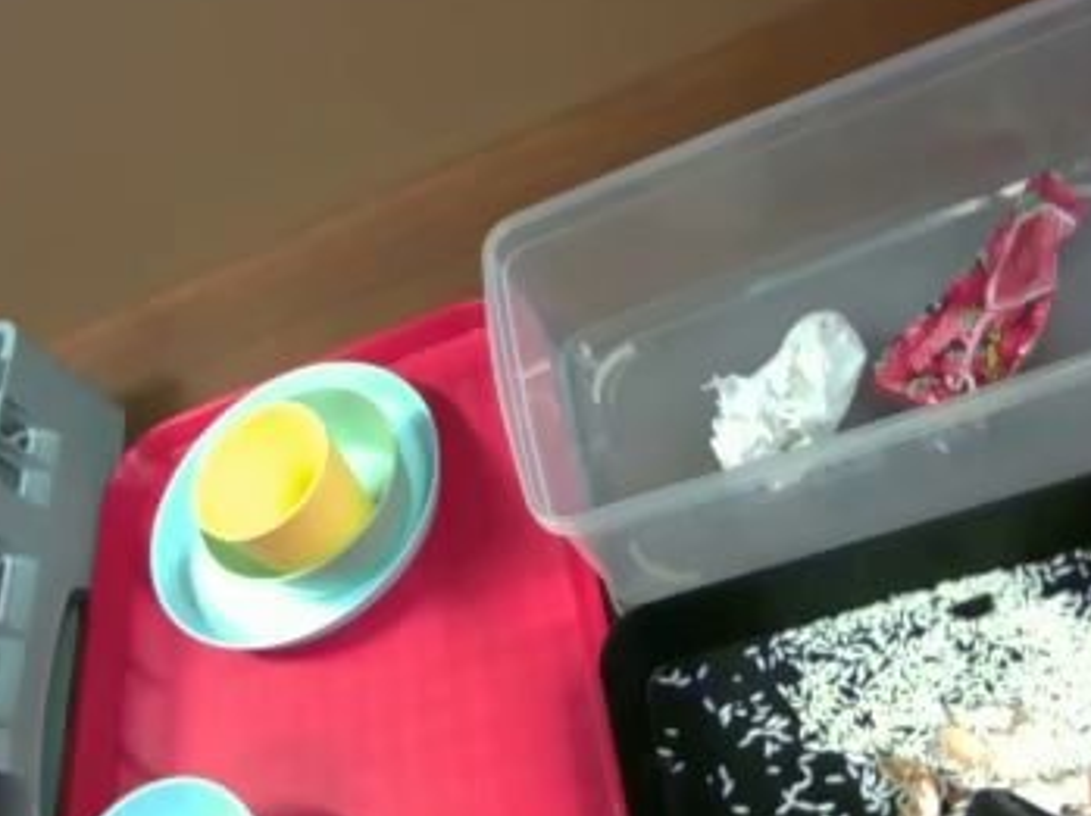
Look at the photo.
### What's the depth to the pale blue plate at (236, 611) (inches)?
~21.9 in

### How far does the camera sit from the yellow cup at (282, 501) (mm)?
~474 mm

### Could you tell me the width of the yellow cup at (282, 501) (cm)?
~7.4 cm

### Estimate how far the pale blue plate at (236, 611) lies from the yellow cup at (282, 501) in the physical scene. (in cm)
~11.2 cm

